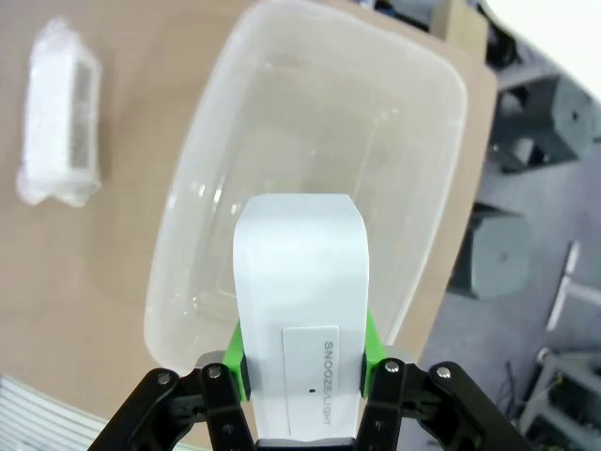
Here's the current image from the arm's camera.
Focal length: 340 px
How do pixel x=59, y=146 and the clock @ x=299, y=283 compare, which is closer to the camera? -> The clock @ x=299, y=283.
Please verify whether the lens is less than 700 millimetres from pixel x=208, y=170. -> Yes.
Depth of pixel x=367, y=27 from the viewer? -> 248 millimetres.
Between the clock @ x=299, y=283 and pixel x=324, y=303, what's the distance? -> 12 millimetres.
